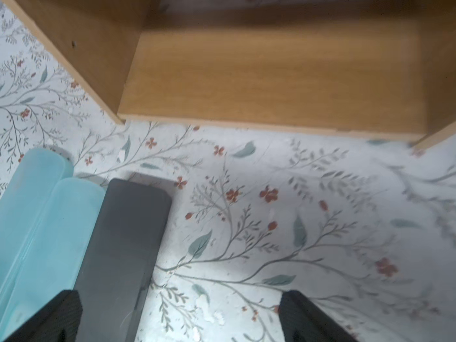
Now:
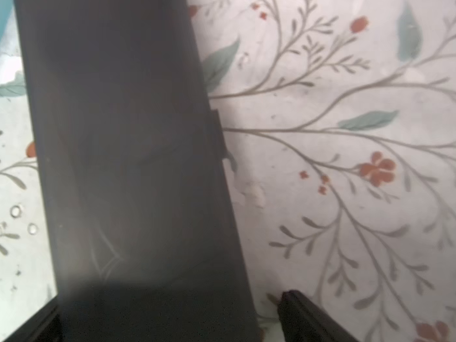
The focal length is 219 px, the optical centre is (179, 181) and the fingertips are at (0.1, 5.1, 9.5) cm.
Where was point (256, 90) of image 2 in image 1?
[219, 259]
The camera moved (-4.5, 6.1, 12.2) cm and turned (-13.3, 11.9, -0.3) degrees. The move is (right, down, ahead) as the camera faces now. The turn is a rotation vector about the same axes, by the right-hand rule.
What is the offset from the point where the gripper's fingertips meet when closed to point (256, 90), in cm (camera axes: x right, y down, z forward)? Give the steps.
In image 1: (219, 259)
Lens distortion: small, but non-square pixels can throw off triangulation
Depth by eye ≈ 10.8 cm
Right of the camera ≈ 3.8 cm
Down from the camera ≈ -4.2 cm
From the fingertips = (right, down, depth) - fingertips = (3.8, -4.2, 10.8) - (0.1, 5.1, 9.5) = (3.7, -9.3, 1.3) cm
Between the fingers? no
